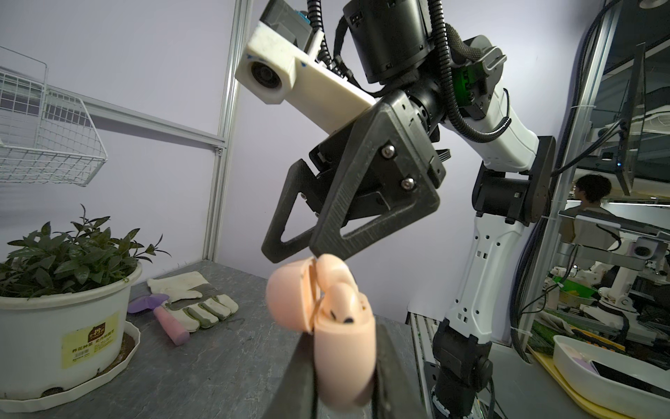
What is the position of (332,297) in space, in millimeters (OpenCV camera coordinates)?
(-2, 28, 77)

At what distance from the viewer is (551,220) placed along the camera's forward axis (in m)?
0.61

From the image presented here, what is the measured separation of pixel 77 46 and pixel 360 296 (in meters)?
0.69

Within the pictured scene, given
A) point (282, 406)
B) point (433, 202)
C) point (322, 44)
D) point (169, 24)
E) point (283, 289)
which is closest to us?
point (282, 406)

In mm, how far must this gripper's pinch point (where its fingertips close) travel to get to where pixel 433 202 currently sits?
78

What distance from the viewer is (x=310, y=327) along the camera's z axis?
0.08 meters

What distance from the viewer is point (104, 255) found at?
0.33 meters

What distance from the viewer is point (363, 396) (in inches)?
2.71

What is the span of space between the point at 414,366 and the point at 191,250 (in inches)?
29.56

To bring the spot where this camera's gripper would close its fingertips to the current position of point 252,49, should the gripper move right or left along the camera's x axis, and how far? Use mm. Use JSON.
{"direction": "left", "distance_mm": 44}

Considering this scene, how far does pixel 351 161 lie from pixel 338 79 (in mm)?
53

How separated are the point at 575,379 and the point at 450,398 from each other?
36.9cm

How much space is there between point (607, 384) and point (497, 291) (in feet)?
1.26

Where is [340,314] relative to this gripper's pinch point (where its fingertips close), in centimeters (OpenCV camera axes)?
(0.1, -1.9, -2.1)

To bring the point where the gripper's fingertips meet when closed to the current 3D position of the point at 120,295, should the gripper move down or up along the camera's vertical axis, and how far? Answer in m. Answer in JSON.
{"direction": "down", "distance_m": 0.074}

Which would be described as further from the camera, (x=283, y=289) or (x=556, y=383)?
(x=556, y=383)

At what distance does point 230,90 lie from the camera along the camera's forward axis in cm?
81.4

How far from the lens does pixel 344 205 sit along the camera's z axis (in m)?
0.11

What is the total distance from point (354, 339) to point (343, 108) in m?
0.12

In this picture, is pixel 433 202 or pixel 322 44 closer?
pixel 433 202

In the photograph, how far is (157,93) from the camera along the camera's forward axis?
1.959 ft

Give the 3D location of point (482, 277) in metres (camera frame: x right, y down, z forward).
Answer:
(0.226, 0.102, 0.367)

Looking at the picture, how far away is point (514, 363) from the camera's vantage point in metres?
0.59

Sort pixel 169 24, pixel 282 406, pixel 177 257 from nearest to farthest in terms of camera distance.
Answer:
pixel 282 406, pixel 169 24, pixel 177 257

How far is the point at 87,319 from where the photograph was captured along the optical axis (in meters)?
0.32

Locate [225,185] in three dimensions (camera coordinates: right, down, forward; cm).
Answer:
(-41.0, -7.3, 85.5)

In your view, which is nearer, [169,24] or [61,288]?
[61,288]
